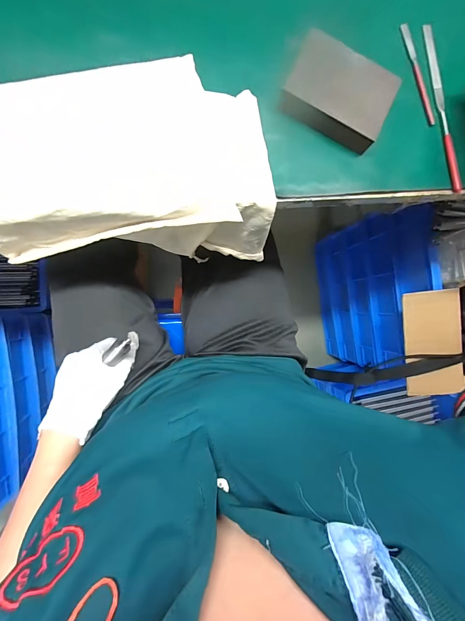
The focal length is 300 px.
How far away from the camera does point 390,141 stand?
31.0 centimetres

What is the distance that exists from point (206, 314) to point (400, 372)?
0.372 m

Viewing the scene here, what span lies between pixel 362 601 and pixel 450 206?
617 mm

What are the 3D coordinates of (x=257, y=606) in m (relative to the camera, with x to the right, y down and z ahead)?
(0.012, 0.139, 0.144)

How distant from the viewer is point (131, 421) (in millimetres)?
239

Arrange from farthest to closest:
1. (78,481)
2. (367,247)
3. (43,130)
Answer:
(367,247) > (43,130) > (78,481)

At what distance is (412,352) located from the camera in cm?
53.2

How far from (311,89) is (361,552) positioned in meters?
0.339

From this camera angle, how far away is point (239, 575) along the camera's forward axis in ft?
0.508

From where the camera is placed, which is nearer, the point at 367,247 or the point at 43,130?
the point at 43,130

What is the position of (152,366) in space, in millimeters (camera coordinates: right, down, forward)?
(-112, 78, 428)

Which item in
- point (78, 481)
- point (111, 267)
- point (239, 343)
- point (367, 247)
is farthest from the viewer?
point (367, 247)

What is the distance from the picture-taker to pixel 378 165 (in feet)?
1.009

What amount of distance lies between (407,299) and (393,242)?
204 mm

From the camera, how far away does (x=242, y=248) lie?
37.3 cm

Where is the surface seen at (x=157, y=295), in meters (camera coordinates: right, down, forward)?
(-0.247, -0.049, 1.002)

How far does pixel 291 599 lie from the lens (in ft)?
0.472

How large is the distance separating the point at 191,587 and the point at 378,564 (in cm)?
8.2

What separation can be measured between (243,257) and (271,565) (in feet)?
1.007

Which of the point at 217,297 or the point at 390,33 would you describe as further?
the point at 217,297

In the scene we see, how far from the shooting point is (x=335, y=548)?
0.143 m

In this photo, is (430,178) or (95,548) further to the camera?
(430,178)

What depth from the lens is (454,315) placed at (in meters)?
0.524
